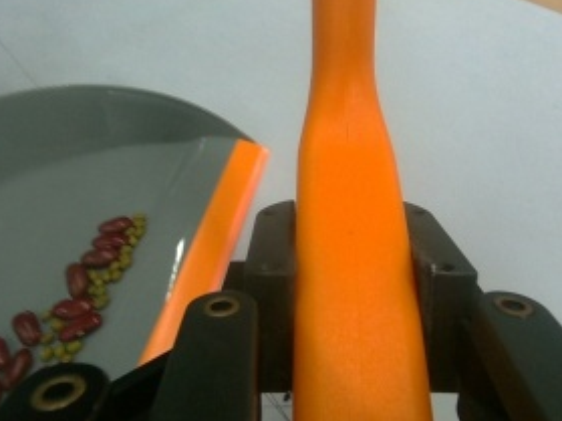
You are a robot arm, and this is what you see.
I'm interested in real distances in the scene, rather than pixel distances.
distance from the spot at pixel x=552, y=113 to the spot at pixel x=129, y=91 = 23.3 cm.
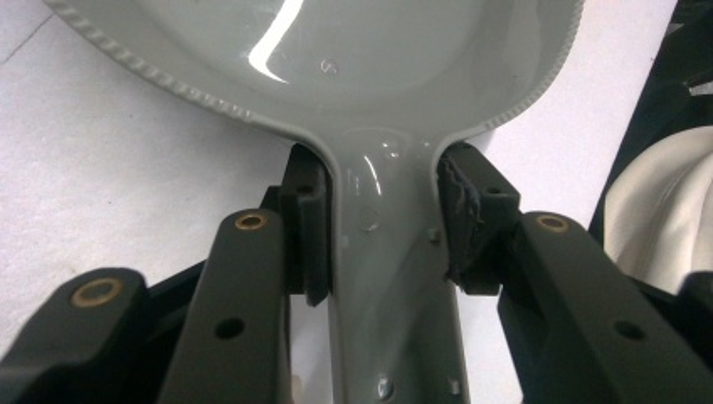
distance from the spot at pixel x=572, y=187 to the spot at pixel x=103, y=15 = 17.5 cm.
